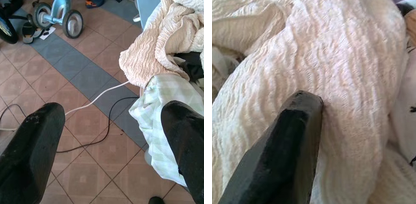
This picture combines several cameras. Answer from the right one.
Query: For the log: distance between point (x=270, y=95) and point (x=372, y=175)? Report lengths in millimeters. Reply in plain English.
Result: Straight line: 52 millimetres.
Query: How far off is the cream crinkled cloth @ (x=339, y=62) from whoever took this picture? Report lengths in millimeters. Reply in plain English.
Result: Roughly 106 millimetres from the viewpoint.
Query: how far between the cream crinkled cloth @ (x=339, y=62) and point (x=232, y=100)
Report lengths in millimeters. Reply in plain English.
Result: Estimated: 53 millimetres.
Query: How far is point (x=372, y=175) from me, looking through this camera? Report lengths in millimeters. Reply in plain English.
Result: Approximately 91 millimetres.
